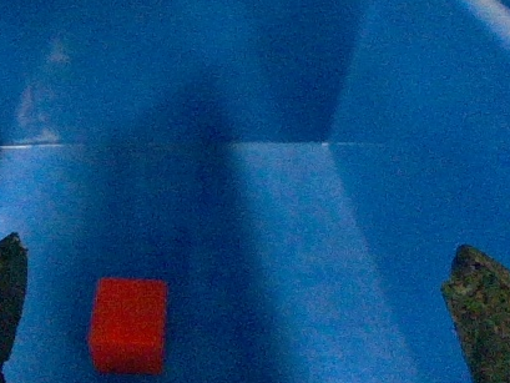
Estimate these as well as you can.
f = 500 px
sideways alignment to the block: Left: 4 cm
the block depth (from camera): 25 cm
